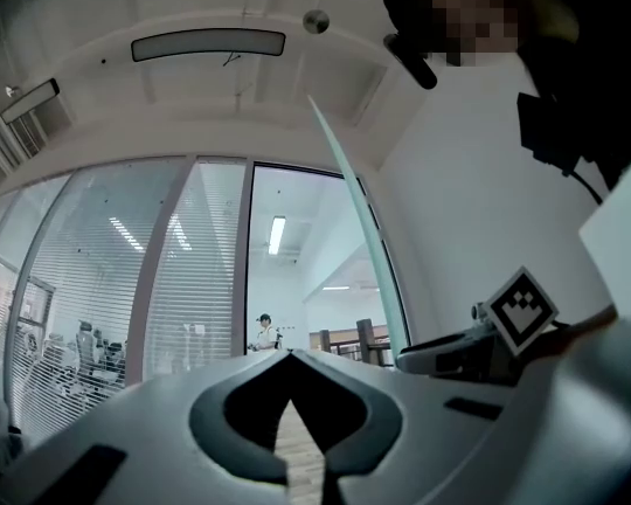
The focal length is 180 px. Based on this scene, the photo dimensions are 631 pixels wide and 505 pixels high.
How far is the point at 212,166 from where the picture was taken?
1.06 meters

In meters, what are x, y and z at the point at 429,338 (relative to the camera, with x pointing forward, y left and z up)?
(0.874, -0.668, -0.479)

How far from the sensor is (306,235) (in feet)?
14.40

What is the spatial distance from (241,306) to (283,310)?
12.568ft

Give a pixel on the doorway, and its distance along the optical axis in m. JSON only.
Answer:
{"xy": [305, 257], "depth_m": 4.407}

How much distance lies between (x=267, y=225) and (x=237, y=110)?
100.36 inches

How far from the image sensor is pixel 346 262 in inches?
104.48

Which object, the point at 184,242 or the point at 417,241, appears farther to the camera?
the point at 417,241

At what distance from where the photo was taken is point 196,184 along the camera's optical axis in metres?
0.95

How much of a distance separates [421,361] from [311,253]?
3.86 meters

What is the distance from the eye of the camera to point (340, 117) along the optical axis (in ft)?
7.29

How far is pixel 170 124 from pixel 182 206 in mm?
1239

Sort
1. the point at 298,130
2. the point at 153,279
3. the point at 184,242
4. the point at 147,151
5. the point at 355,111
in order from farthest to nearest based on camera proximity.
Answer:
the point at 355,111, the point at 298,130, the point at 147,151, the point at 184,242, the point at 153,279

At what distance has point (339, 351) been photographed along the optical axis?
3.17m

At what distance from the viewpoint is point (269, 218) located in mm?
3730

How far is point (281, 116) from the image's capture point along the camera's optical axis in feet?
5.68

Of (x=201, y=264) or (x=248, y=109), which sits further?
(x=248, y=109)

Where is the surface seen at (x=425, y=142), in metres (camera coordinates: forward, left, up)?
(1.006, -0.754, 0.740)
